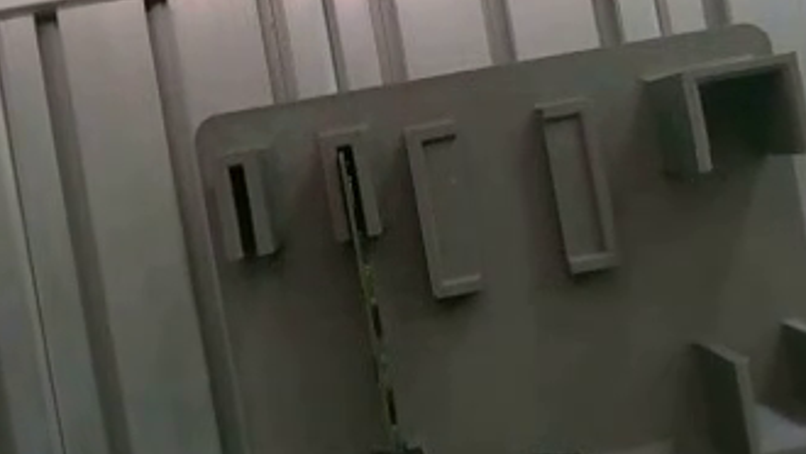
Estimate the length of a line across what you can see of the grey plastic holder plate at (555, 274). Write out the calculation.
True size ≈ 19.1 cm
Opposite edges: (242, 422), (779, 330)
Apparent size = √((779 - 242)² + (422 - 330)²) = 545 px
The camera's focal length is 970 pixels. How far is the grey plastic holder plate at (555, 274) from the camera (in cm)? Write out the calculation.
Distance from the camera = focal length · true size / apparent size = 970 · 19.1 / 545 = 34.0 cm
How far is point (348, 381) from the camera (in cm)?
33.6
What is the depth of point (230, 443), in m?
0.341
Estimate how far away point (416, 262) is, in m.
0.337
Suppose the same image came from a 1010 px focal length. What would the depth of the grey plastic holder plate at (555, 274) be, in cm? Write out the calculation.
Distance from the camera = focal length · true size / apparent size = 1010 · 19.1 / 545 = 35.4 cm
